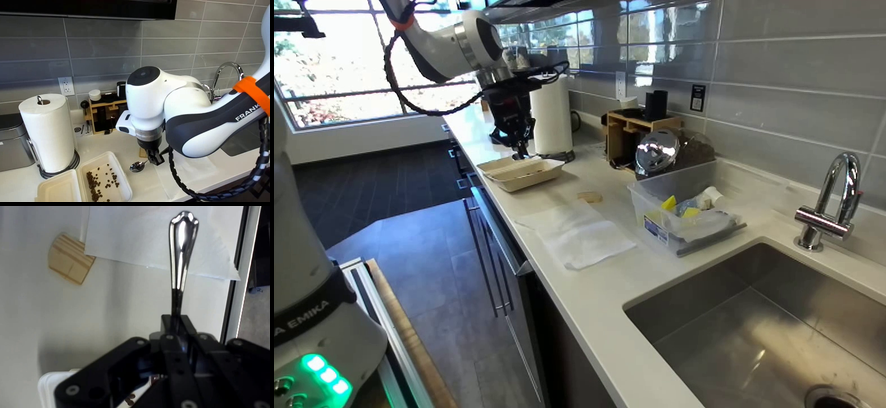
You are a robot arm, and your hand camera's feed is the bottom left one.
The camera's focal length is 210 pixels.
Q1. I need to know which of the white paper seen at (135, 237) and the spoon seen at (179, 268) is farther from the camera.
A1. the white paper

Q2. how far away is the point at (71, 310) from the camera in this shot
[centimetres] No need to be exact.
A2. 35 cm

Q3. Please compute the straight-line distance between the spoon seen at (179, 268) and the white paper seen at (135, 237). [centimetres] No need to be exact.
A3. 18 cm

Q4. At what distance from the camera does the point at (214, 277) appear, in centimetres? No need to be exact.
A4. 30 cm

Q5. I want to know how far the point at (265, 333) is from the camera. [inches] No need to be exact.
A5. 44 in

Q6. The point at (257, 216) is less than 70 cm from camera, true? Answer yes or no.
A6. yes

